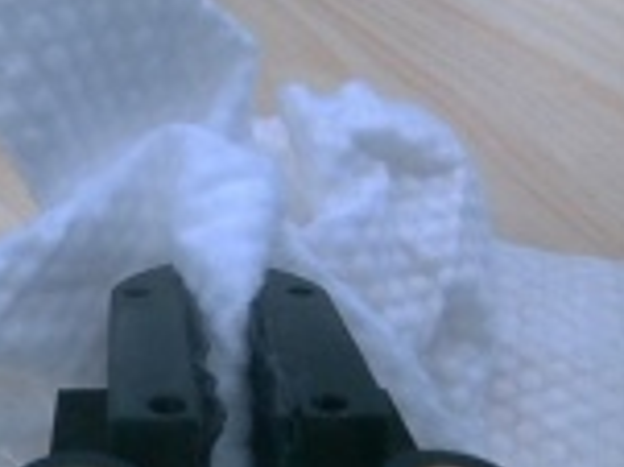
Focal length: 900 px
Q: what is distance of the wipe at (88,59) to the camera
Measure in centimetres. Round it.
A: 11 cm
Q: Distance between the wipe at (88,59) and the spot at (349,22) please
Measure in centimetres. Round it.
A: 10 cm
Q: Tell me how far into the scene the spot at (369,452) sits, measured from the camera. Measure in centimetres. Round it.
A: 7 cm
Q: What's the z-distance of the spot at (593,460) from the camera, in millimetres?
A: 113 mm
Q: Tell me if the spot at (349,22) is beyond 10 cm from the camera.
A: Yes
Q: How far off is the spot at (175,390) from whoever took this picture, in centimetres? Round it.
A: 8 cm
